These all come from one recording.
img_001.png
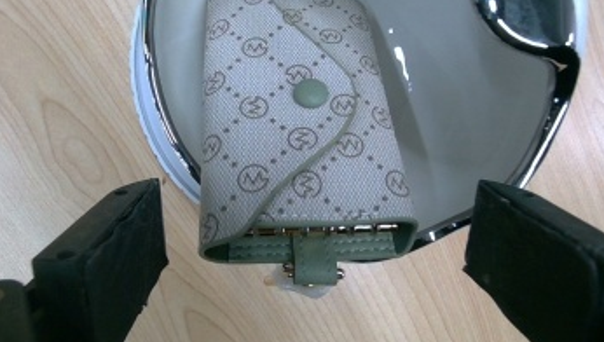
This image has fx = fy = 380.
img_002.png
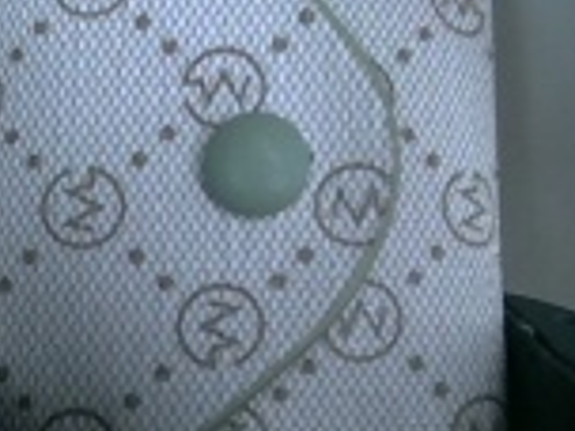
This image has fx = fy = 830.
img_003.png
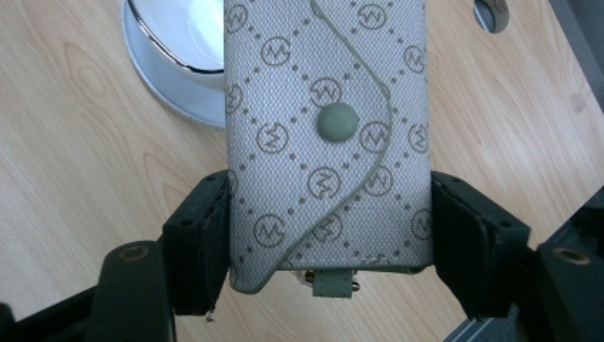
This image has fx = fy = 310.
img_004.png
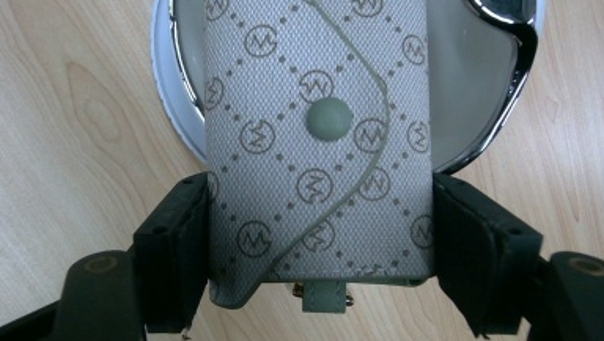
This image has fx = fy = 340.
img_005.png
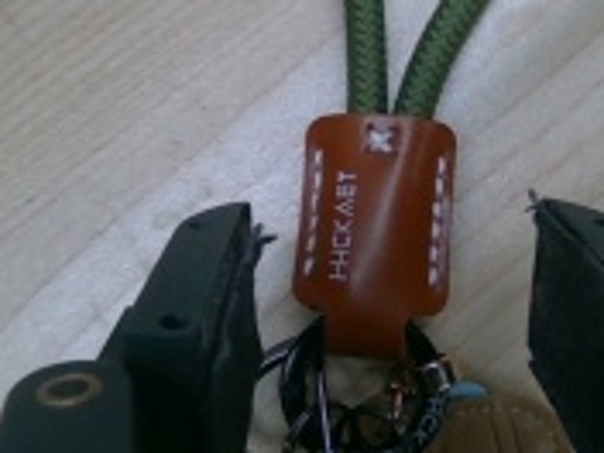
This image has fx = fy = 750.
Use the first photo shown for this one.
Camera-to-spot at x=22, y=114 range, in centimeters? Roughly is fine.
17 centimeters
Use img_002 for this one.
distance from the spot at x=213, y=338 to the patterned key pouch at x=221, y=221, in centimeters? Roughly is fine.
1 centimeter
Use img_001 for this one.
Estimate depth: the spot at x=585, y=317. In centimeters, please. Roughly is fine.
7 centimeters
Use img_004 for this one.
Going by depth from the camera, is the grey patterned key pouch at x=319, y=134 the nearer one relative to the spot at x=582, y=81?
yes
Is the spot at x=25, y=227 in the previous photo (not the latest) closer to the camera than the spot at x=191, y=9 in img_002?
no
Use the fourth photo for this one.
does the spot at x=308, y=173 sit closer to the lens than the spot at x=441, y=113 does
yes
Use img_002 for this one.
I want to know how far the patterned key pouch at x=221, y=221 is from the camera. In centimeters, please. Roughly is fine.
7 centimeters
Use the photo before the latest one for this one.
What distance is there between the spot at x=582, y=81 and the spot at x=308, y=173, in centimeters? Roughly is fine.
30 centimeters
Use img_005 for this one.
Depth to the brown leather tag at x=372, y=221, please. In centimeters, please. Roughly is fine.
12 centimeters
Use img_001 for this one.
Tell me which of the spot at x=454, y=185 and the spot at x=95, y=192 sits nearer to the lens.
the spot at x=454, y=185
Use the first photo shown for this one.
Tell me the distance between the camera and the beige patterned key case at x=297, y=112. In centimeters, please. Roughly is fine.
11 centimeters
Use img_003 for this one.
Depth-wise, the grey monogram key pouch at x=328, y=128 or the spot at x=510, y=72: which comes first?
the grey monogram key pouch at x=328, y=128
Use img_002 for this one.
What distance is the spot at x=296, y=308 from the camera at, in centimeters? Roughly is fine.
7 centimeters
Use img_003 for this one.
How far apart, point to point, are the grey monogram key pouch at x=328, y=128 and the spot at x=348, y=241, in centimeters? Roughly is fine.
3 centimeters
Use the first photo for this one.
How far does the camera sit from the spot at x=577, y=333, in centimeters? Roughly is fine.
7 centimeters
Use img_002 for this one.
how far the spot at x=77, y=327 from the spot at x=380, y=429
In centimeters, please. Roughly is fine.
3 centimeters
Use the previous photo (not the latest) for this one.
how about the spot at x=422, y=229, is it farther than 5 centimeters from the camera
yes
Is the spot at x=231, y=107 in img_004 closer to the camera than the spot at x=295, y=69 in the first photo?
yes
